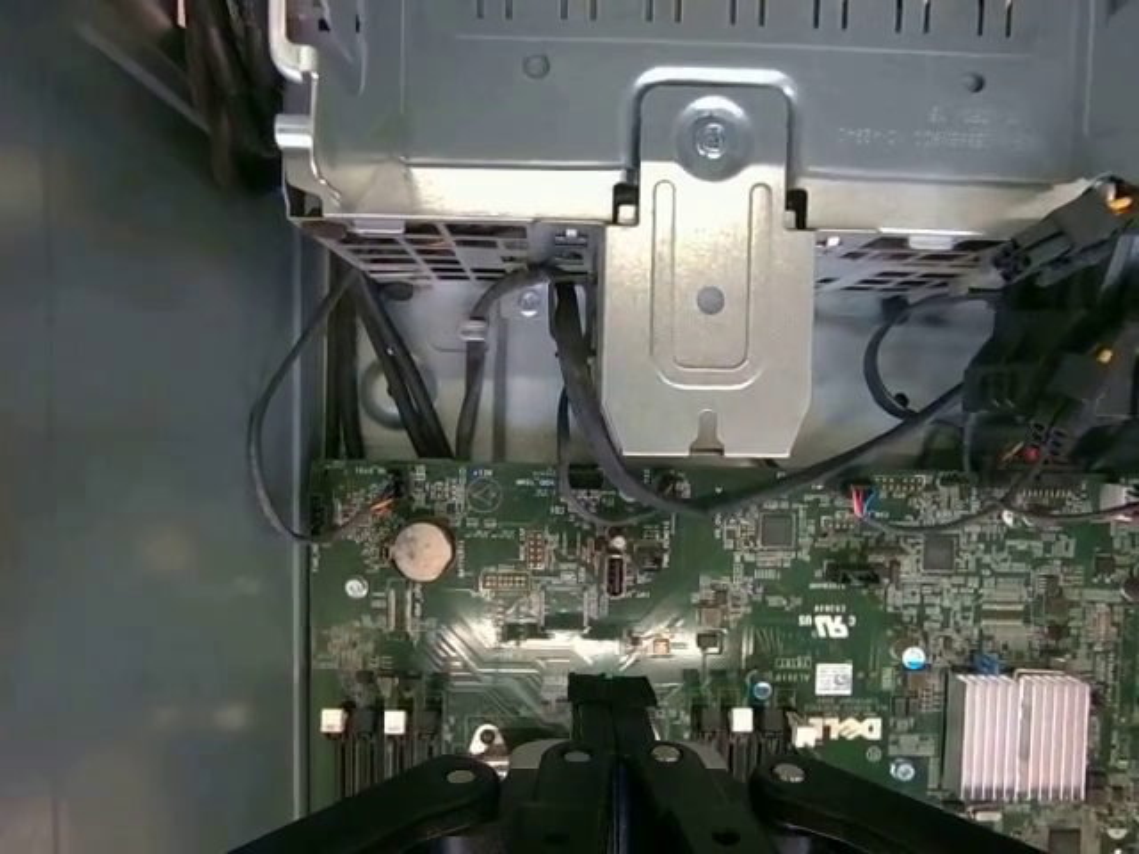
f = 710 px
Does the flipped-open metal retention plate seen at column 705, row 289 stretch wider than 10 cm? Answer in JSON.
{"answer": false}

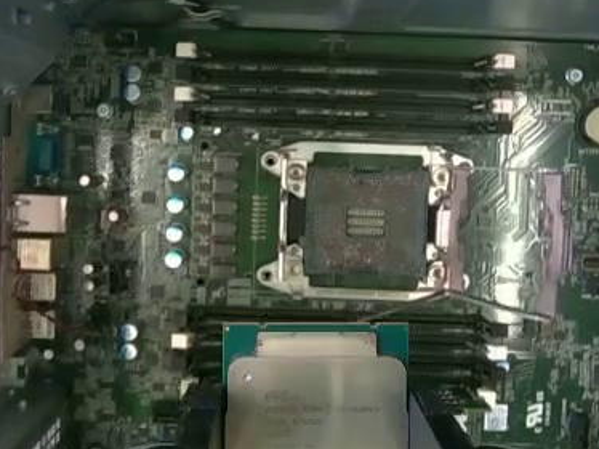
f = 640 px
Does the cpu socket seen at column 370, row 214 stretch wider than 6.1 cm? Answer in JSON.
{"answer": true}

